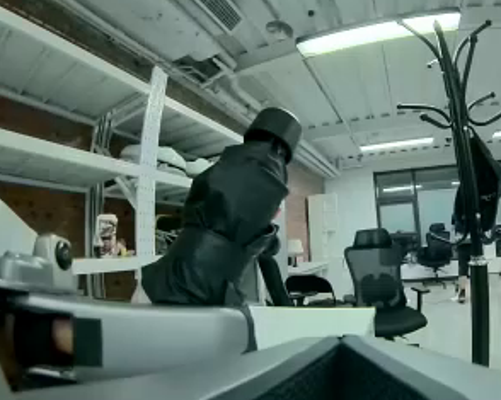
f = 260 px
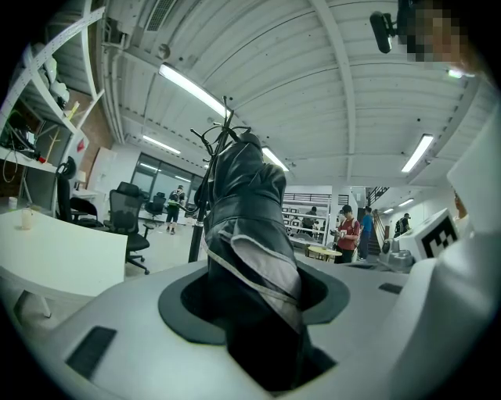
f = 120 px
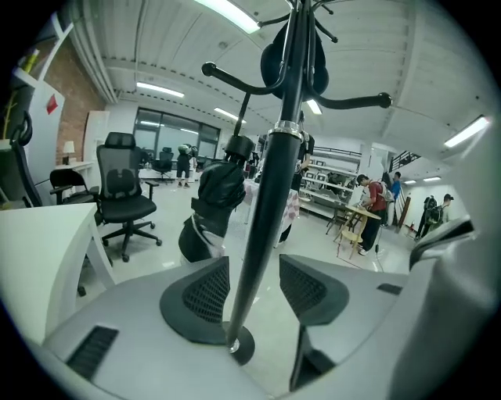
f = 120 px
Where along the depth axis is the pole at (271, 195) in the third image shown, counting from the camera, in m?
0.17 meters

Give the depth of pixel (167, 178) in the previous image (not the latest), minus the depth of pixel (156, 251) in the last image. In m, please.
3.40 meters

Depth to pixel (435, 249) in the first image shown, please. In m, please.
3.79 meters

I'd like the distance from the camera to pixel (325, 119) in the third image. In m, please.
2.72 meters

